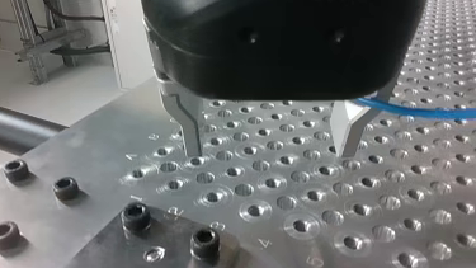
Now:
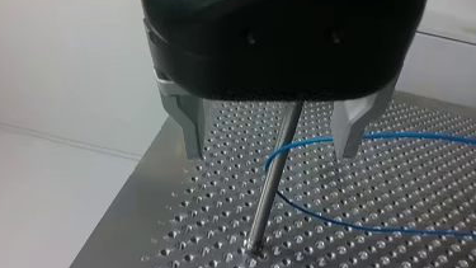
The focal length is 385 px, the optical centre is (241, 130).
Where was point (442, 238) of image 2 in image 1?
out of view
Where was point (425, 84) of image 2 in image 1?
out of view
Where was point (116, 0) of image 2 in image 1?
out of view
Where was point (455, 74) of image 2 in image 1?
out of view
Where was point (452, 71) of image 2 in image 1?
out of view
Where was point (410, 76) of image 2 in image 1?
out of view
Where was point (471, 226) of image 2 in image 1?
out of view
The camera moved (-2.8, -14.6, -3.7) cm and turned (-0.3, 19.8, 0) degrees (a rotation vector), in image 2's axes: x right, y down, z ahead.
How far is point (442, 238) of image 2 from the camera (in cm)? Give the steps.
Same point in image 1: out of view, so can't triangulate
Depth by eye ≈ 39.6 cm
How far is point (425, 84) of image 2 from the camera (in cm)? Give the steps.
Same point in image 1: out of view, so can't triangulate
Depth by eye ≈ 118.3 cm
